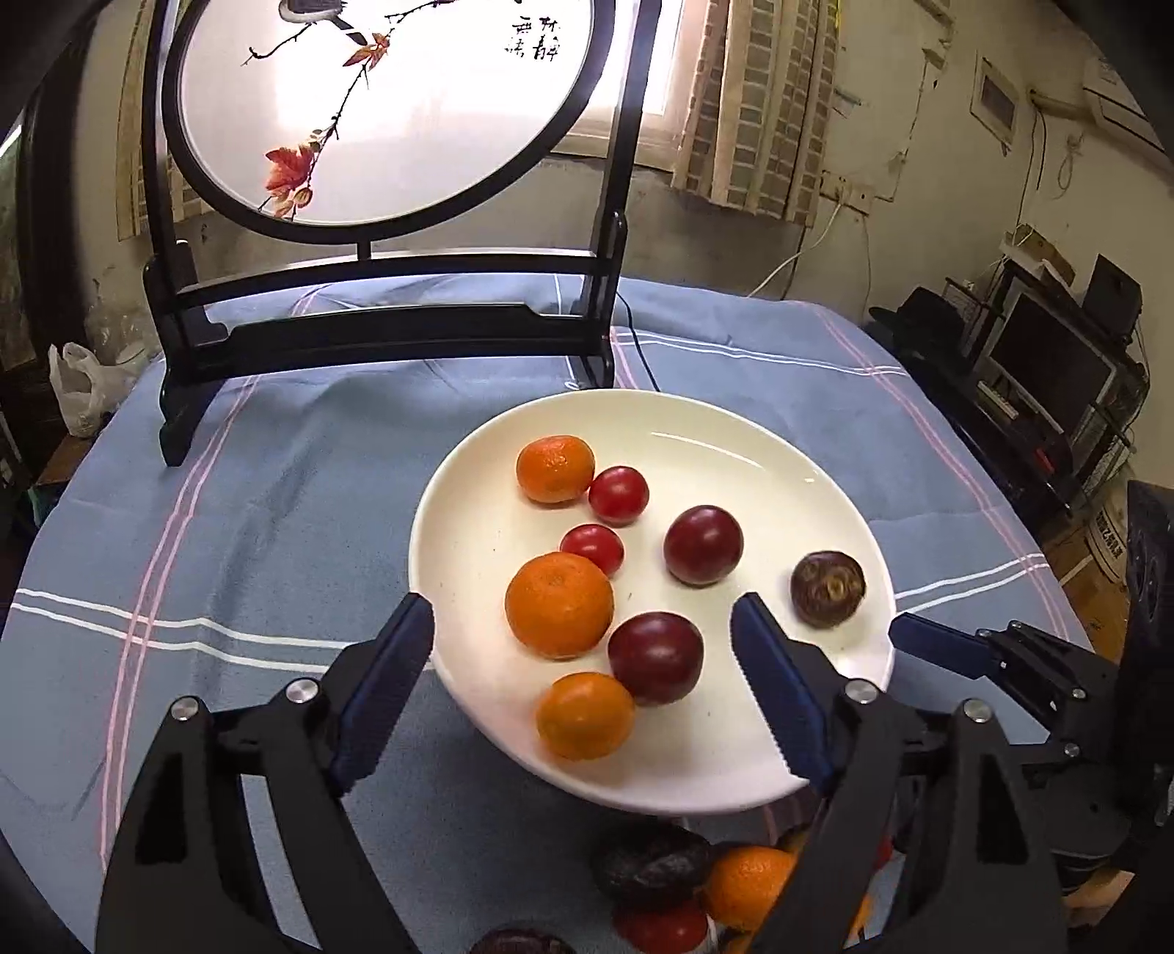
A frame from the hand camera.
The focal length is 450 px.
(1) In a left-right flipped copy of this picture, which side would the orange fruit near (560, 604) be on relative to the dark wrinkled fruit near (825, 581), left or right?
Solution: right
(2) Sorting the dark wrinkled fruit near (825, 581) and the orange fruit near (560, 604) by pixel x in descending order, which comes first, the orange fruit near (560, 604) or the dark wrinkled fruit near (825, 581)?
Solution: the dark wrinkled fruit
